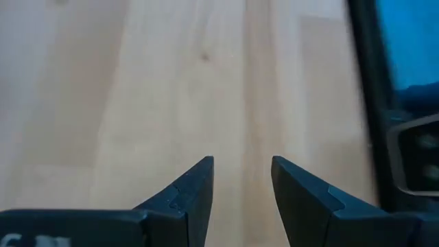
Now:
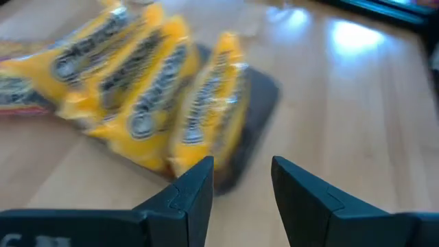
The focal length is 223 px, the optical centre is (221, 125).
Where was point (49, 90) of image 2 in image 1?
out of view
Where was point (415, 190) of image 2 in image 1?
[275, 96]
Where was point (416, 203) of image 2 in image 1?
[275, 118]
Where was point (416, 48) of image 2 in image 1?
out of view
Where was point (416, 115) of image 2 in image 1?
out of view
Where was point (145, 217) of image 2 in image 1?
on the gripper
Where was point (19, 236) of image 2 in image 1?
on the gripper
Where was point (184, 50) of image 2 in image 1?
out of view
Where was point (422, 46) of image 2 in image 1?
out of view
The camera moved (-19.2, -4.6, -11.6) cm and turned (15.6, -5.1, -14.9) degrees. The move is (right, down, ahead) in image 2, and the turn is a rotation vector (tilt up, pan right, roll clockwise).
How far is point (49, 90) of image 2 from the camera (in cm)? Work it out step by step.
Same point in image 1: out of view, so can't triangulate
Depth ≈ 17.4 cm
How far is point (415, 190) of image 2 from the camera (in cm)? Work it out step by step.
Same point in image 1: (275, 96)
Lens distortion: small
Without the rotation = (275, 96) rotated by (-15.6, 5.1, 14.9) degrees = (295, 175)
Parallax in x = 295 - 415 = -120 px
Pixels from centre = 295 - 221 = 74 px
Depth = (focal length × move right - pixels from centre × move ahead) / parallax = (223 × (-19.2) - 74 × (-11.6)) / (-120) = (-4281.6 - (-858.4)) / (-120) = -3423.2 / (-120) = 28.5 cm
